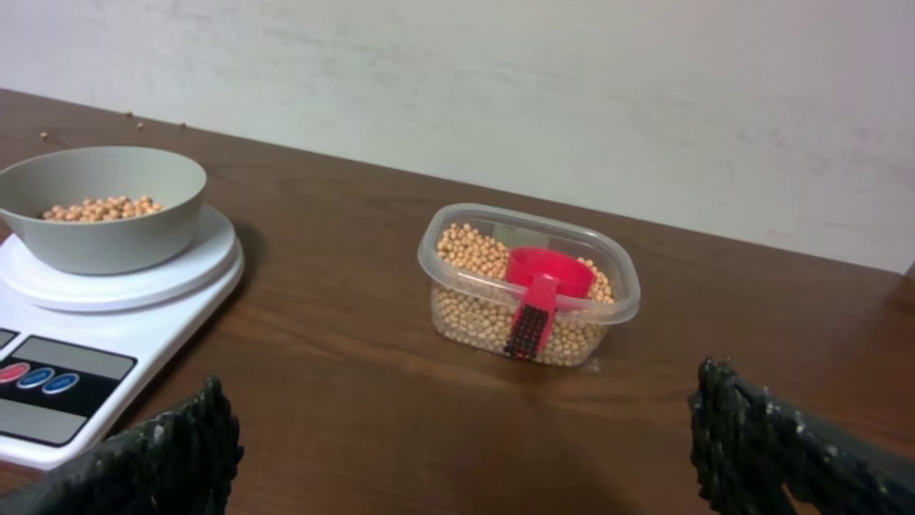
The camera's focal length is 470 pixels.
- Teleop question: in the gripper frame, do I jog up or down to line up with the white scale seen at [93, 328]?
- down
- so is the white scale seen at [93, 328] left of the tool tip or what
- yes
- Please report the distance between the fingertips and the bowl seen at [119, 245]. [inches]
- ~10.9 in
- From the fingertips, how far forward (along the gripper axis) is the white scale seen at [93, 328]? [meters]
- ~0.162 m
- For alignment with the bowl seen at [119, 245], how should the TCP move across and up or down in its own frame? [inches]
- left: 8.0 in, down: 1.5 in
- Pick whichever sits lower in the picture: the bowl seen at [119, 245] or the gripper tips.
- the gripper tips
